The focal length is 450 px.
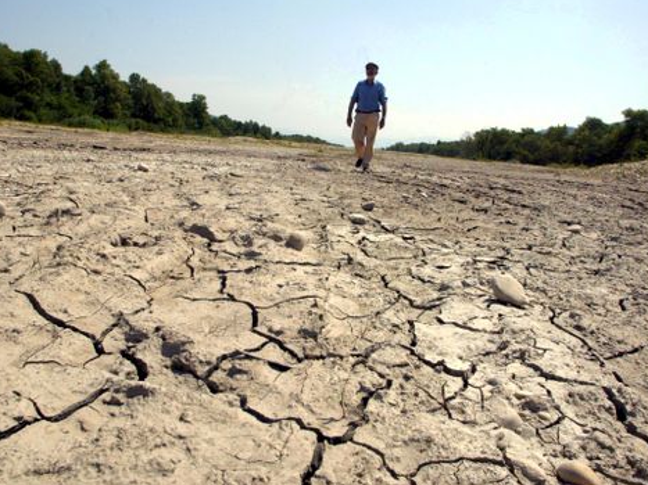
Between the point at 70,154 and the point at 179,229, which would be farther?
the point at 70,154

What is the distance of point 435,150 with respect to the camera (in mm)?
44706

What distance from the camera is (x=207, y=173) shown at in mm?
4567

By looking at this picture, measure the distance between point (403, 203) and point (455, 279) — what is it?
1.73 meters

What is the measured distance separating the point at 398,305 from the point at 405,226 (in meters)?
1.35

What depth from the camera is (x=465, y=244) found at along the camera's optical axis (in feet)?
10.5

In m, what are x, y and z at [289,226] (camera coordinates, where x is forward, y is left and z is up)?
(3.12, 0.25, 0.11)

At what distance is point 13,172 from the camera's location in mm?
3624

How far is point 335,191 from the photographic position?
438 cm

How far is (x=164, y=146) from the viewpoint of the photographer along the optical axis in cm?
708

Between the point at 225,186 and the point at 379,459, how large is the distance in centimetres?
317

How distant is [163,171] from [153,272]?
2434 millimetres

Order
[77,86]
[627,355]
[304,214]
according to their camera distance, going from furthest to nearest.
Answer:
1. [77,86]
2. [304,214]
3. [627,355]

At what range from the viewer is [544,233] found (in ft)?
12.0

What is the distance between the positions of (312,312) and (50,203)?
6.89 feet

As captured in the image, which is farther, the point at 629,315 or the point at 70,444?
the point at 629,315

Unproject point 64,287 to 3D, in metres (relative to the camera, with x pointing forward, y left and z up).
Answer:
(1.97, 1.17, -0.20)

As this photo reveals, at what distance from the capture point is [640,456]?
1.43 meters

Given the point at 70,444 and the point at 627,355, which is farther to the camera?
the point at 627,355

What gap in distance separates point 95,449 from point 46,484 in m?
0.14

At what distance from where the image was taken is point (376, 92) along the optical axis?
5455mm

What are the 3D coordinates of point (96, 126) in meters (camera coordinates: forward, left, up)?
(16.73, 8.77, 4.46)

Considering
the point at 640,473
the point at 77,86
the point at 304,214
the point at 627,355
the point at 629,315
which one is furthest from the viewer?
the point at 77,86
